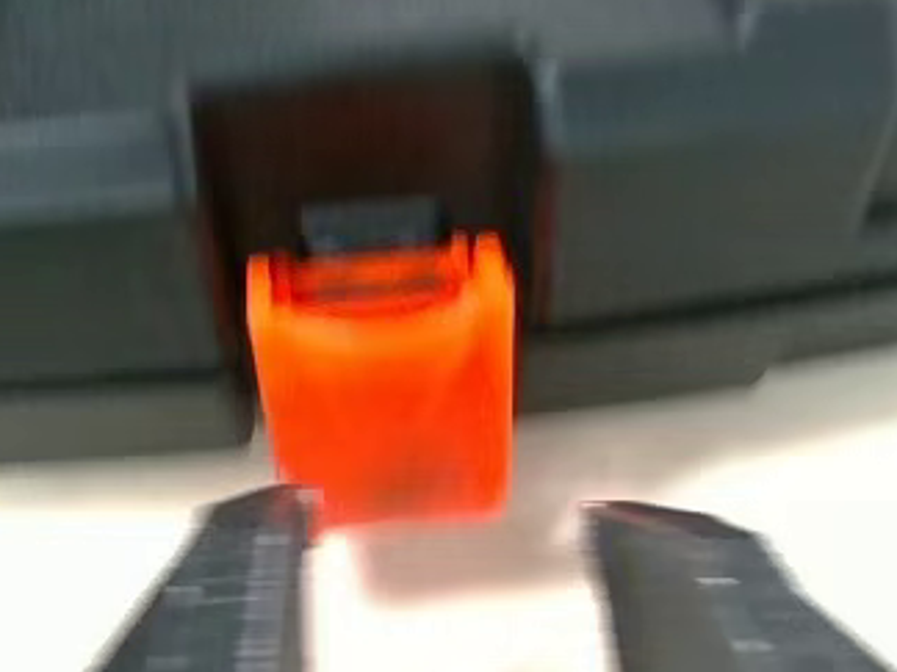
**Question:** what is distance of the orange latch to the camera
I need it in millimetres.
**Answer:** 112 mm

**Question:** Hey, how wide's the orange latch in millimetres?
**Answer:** 27 mm

